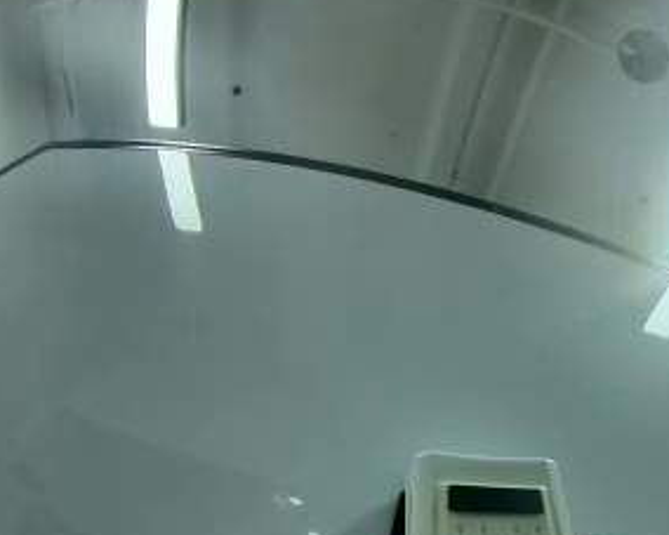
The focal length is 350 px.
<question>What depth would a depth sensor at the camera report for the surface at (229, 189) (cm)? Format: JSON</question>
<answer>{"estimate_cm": 34.1}</answer>
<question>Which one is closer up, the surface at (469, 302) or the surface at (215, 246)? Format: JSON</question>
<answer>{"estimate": "surface at (469, 302)"}</answer>
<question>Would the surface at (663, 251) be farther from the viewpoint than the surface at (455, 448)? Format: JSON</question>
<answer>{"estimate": true}</answer>
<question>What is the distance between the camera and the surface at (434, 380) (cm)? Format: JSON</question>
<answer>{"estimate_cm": 15.9}</answer>
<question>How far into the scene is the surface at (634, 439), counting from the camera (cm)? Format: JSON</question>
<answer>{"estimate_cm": 11.8}</answer>
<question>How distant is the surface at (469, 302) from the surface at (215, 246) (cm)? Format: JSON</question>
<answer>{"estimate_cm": 17.3}</answer>
